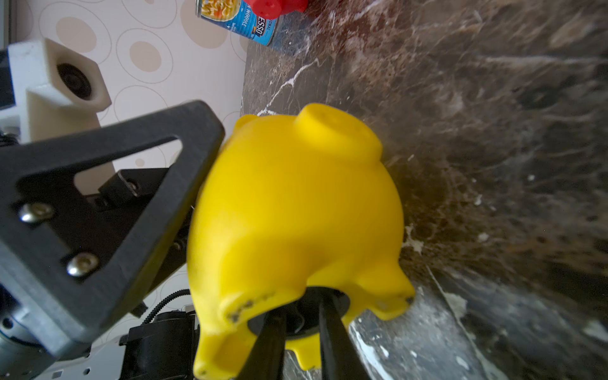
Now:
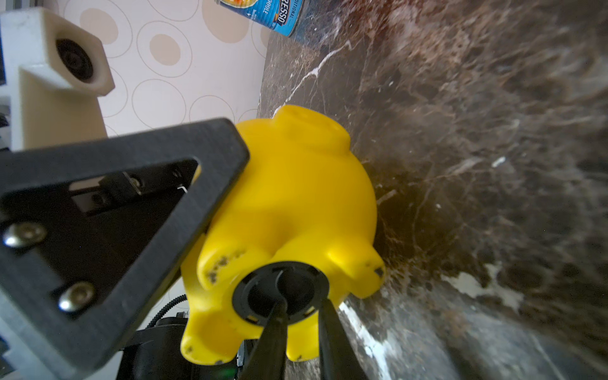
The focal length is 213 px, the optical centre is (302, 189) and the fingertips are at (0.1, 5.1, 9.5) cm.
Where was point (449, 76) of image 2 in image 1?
[383, 96]
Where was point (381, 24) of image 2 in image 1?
[340, 48]
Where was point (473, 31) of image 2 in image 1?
[397, 65]
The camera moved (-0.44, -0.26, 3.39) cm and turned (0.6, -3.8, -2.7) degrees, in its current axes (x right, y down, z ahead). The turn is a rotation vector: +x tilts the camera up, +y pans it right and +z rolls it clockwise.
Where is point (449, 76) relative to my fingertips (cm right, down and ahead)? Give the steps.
Same point in image 1: (383, 96)
Lens distortion: small
Corrected for the turn = (383, 96) rotated by (-0.6, 3.8, 2.7) degrees = (404, 100)
Shift in x = 404 − 449 = -45 px
Pixels from centre = 404 − 302 = 102 px
Depth = (focal length × move right − pixels from centre × move ahead) / shift = (213 × (-0.44) − 102 × 3.39) / (-45) = (-93.72 − 345.78) / (-45) = -439.5 / (-45) = 9.8 cm
Right of the camera ≈ 6.8 cm
Down from the camera ≈ -4.8 cm
From the fingertips = (right, down, depth) − fingertips = (6.8, -4.8, 9.8) − (0.1, 5.1, 9.5) = (6.7, -9.9, 0.3) cm
Would closing now pinch that exact spot? no
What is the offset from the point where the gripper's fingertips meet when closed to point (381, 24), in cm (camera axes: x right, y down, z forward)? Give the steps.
Same point in image 1: (340, 48)
Lens distortion: small
Corrected for the turn = (340, 48) rotated by (-0.6, 3.8, 2.7) degrees = (361, 51)
Shift in y = 51 − 24 = 27 px
Pixels from centre = 51 − 189 = -138 px
Depth = (focal length × move down − pixels from centre × move ahead) / shift = (213 × (-0.26) − (-138) × 3.39) / 27 = (-55.38 − (-467.82)) / 27 = 412.44 / 27 = 15.3 cm
Right of the camera ≈ 5.7 cm
Down from the camera ≈ -11.1 cm
From the fingertips = (right, down, depth) − fingertips = (5.7, -11.1, 15.3) − (0.1, 5.1, 9.5) = (5.6, -16.2, 5.8) cm
Would closing now pinch that exact spot? no
